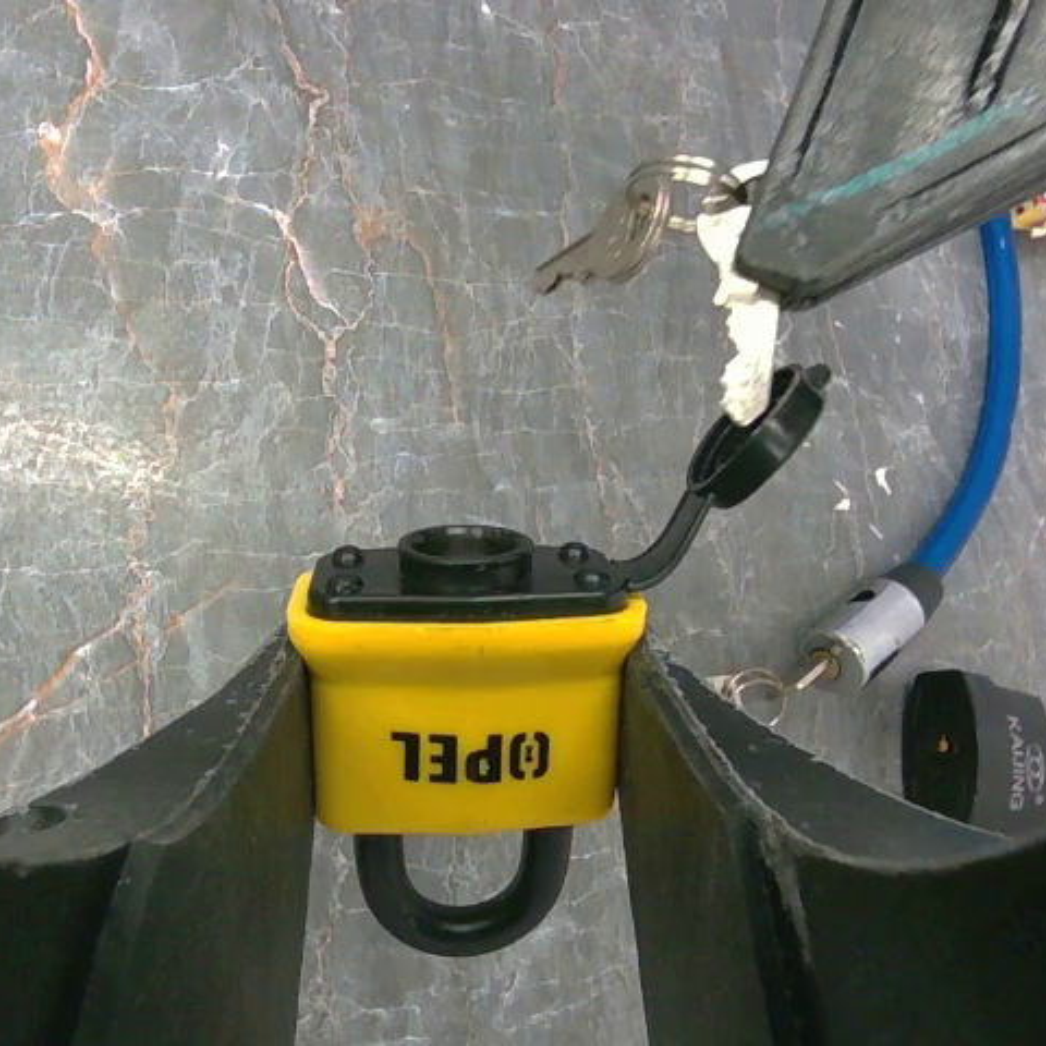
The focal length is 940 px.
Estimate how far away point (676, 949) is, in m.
0.096
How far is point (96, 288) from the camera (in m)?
0.253
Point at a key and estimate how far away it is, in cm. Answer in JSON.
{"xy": [750, 303], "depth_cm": 13.8}
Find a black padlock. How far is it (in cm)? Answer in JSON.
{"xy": [994, 761], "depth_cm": 31.3}
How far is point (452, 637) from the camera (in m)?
0.122
